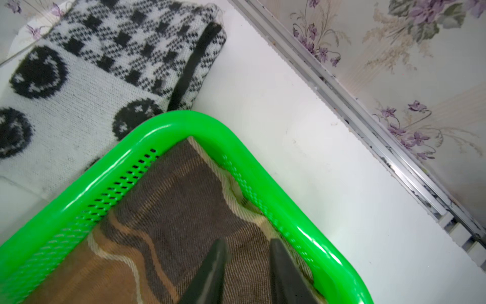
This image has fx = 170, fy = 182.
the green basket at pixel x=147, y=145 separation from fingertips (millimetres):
123
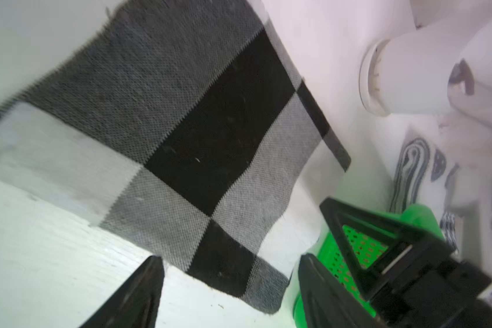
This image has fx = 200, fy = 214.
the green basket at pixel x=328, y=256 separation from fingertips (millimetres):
280
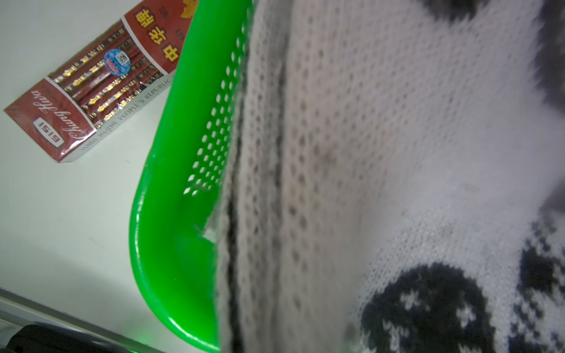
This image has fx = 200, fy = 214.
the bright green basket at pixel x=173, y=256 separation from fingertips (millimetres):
61
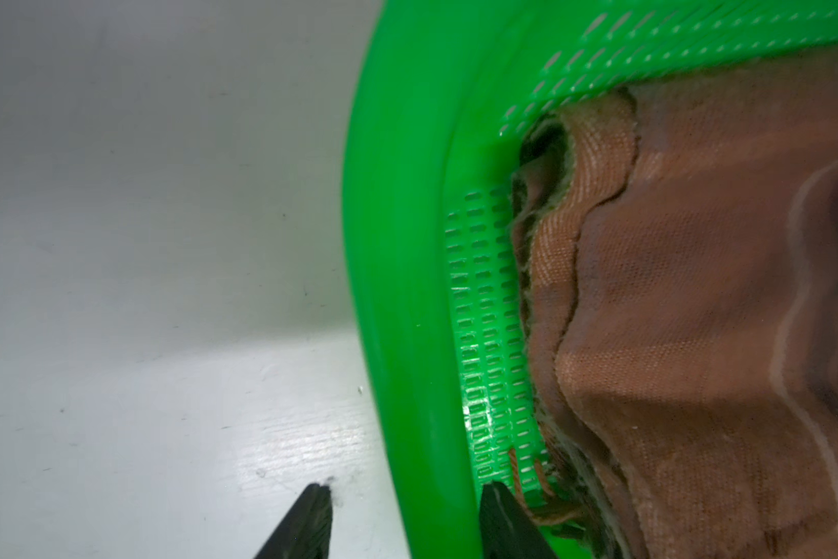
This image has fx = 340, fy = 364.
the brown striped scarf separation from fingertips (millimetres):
149
